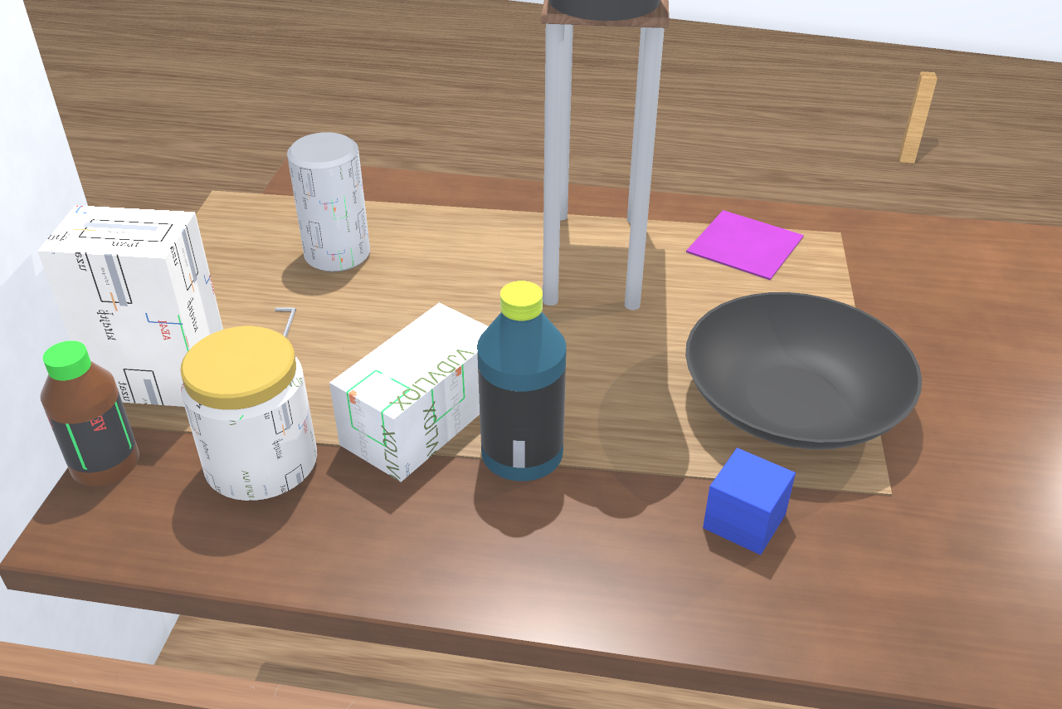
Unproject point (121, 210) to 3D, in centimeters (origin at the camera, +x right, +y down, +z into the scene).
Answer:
(-32.6, -11.5, 82.4)

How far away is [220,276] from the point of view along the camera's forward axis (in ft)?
3.342

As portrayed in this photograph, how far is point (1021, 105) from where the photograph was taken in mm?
3113

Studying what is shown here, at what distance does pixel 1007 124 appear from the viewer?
3.019 m

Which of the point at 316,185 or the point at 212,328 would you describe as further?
the point at 316,185

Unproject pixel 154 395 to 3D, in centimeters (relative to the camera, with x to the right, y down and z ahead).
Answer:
(-31.5, 3.4, 86.7)

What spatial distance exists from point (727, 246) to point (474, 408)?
13.93 inches

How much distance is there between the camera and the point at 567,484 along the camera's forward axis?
80.9 centimetres

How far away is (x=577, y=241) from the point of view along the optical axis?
1067mm

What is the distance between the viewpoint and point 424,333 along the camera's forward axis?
84.0 cm

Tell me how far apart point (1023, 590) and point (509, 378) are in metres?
0.393

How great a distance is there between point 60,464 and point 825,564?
0.983 metres

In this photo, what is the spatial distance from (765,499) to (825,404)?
0.170m

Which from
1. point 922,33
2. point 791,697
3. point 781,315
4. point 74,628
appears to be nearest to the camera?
point 791,697

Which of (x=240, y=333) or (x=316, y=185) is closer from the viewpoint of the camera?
(x=240, y=333)

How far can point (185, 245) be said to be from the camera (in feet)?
2.652

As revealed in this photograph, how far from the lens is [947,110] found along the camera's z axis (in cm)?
309.1
